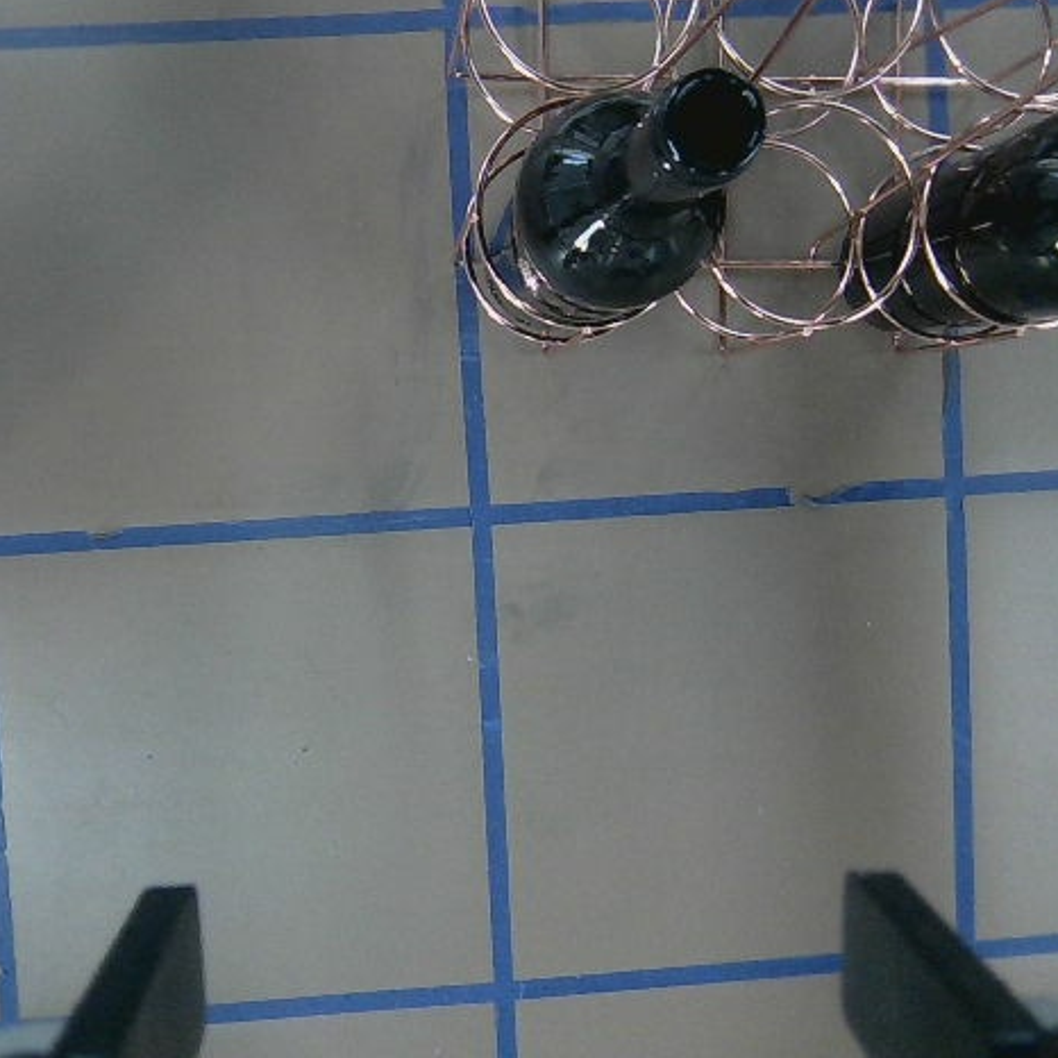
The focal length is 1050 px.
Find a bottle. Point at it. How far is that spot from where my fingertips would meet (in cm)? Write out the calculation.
Where the fingertips would meet: pixel (516, 900), depth ≈ 16.0 cm
Bottle: pixel (1045, 219), depth ≈ 35.8 cm
Ahead = object depth - fingertip depth = 35.8 - 16.0 = 19.8 cm
Right of the fingertips ≈ 19.5 cm
Down from the fingertips ≈ -15.9 cm
Straight-line distance = √(ahead² + right² + down²) = √(19.8² + 19.5² + (-15.9)²) = 32.0 cm
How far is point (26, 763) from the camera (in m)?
0.509
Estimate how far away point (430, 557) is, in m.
0.513
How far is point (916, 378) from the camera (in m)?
0.519
